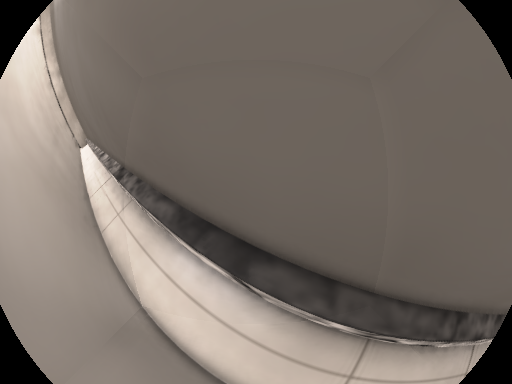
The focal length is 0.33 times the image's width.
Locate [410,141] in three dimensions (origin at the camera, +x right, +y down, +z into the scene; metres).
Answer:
(0.052, -0.017, 0.038)

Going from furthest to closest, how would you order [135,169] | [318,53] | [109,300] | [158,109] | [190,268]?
[135,169], [190,268], [109,300], [158,109], [318,53]

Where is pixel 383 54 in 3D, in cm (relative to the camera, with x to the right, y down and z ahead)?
(3.6, -3.9, 2.6)

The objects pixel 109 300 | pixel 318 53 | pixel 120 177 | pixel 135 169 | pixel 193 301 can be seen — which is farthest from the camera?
pixel 120 177

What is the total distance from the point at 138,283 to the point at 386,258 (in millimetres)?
355

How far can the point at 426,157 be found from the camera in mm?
36

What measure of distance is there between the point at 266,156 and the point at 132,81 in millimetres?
133

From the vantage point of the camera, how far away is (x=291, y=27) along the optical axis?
0.03 metres

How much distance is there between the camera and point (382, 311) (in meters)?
0.10

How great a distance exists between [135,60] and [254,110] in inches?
4.25

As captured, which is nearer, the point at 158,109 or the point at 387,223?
the point at 387,223

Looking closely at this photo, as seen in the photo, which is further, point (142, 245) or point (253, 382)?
point (142, 245)

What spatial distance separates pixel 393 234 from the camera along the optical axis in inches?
2.59

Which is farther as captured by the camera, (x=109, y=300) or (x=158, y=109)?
(x=109, y=300)

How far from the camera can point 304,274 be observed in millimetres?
148

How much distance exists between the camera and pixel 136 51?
0.219 ft

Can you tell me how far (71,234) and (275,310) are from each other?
0.35 meters

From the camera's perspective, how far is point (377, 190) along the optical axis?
58 mm

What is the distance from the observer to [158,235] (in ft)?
0.98

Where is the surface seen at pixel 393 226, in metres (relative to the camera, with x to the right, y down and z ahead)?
(0.068, 0.017, 0.063)

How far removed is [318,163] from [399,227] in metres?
0.05

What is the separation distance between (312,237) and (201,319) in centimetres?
20.6

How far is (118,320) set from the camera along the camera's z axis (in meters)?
0.11
